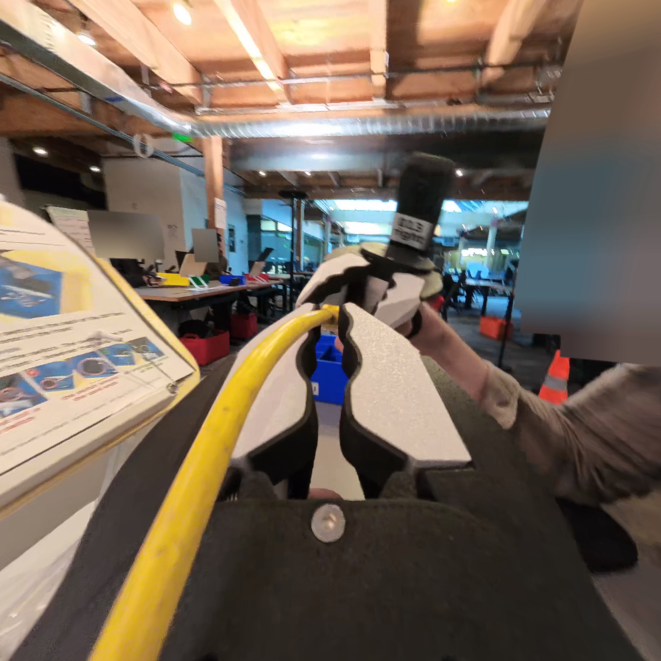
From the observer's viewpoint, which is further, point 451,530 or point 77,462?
point 77,462

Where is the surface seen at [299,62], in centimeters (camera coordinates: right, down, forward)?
(-38.5, -335.1, 346.7)

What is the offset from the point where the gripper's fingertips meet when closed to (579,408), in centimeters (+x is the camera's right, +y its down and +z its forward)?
(31.8, 11.0, 21.1)

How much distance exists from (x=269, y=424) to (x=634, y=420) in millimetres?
431

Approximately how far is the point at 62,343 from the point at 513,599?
33.8cm

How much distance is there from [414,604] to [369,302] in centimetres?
23.1

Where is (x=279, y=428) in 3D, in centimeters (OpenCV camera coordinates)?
(-1.3, 2.4, 7.0)

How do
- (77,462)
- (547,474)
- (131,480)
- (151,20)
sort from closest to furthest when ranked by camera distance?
(131,480)
(77,462)
(547,474)
(151,20)

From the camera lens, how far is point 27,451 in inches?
7.15

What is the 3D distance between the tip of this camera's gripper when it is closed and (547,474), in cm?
38.8

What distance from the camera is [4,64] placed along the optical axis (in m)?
3.31

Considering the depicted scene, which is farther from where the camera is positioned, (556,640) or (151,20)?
(151,20)

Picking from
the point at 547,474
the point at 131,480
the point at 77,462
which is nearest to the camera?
the point at 131,480

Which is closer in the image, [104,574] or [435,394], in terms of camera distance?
[104,574]

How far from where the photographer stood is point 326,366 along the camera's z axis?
594mm

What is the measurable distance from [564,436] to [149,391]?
477mm

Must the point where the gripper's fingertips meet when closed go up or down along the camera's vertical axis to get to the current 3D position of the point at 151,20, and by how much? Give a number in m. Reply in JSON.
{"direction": "up", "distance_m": 3.308}

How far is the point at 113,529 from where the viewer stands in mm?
52

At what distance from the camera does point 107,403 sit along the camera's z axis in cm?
23.8

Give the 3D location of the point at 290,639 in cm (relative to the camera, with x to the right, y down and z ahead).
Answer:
(-0.5, 4.2, 3.8)

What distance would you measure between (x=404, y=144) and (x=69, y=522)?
4.73 metres

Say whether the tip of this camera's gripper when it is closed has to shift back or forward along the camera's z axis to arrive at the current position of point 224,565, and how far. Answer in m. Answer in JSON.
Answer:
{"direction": "back", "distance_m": 0.099}

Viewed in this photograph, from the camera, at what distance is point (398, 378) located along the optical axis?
85 millimetres

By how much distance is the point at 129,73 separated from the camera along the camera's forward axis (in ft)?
12.47

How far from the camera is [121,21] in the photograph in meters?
2.68

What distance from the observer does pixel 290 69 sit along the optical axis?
3.59m

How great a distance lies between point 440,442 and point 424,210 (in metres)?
0.23
